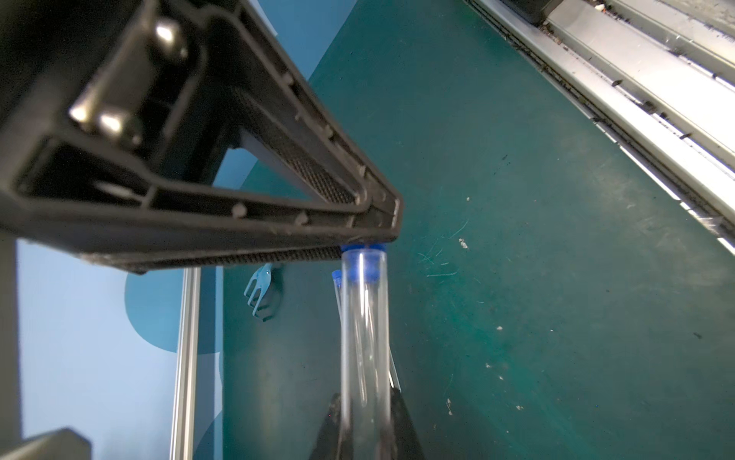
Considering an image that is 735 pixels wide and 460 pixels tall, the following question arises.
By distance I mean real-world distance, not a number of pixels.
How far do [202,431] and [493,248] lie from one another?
23.06 inches

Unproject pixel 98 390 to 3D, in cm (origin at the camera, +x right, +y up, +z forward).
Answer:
(-44.3, -21.9, 43.0)

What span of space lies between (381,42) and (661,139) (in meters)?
0.367

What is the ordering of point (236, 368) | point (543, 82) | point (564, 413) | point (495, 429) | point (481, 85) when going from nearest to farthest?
point (564, 413) → point (495, 429) → point (543, 82) → point (481, 85) → point (236, 368)

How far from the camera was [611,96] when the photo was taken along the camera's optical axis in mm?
193

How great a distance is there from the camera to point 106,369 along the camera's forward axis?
448 millimetres

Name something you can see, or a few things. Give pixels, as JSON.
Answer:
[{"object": "tiny bright-blue plug-shaped stopper", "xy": [369, 267]}, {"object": "slim clear cylindrical test tube", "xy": [365, 338]}]

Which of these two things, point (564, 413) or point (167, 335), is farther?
point (167, 335)

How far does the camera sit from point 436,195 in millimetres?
278

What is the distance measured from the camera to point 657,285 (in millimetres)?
159

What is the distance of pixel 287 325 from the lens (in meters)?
0.417

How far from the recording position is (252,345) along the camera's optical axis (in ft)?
1.583

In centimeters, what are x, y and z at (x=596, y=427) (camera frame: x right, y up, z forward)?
(15.0, -10.6, 16.4)

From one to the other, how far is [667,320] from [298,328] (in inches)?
14.91

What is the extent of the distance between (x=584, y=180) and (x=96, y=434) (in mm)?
705

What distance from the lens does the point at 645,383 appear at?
15.4cm

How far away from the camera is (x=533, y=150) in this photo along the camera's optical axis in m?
0.223

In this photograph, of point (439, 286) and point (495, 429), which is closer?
point (495, 429)
